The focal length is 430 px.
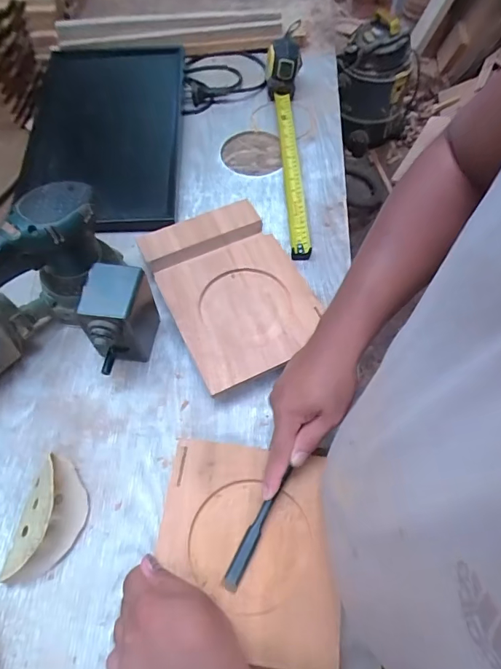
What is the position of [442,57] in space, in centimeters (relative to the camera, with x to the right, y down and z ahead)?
(100.2, -144.4, 224.4)

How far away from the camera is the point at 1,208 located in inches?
25.67

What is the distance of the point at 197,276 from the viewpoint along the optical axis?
54.1cm

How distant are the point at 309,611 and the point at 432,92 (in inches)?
96.38

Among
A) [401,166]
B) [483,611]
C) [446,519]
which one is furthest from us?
[401,166]

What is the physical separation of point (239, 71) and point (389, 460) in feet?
2.709

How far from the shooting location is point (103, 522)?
43.9 centimetres

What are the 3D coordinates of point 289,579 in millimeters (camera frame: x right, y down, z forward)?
(35, 223, 390)

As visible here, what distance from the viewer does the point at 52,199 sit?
44.9 cm

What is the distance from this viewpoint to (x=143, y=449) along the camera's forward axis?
47.8cm

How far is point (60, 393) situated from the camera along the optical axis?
1.655 feet

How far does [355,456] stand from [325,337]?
0.133 meters

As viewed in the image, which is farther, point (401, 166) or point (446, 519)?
point (401, 166)

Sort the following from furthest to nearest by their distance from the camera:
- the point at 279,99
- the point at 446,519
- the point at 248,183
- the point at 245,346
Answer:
the point at 279,99
the point at 248,183
the point at 245,346
the point at 446,519

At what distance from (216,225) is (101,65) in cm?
43.9

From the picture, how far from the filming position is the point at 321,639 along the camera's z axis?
0.365 m

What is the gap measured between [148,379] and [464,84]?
236.8 centimetres

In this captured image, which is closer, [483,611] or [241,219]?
[483,611]

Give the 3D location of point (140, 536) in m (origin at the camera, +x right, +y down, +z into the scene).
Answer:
(-0.111, 0.204, 0.433)

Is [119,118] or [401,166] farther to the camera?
[401,166]

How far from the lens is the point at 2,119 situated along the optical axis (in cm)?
74.2

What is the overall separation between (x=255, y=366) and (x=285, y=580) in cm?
21.2

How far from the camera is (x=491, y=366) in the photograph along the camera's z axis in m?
0.198
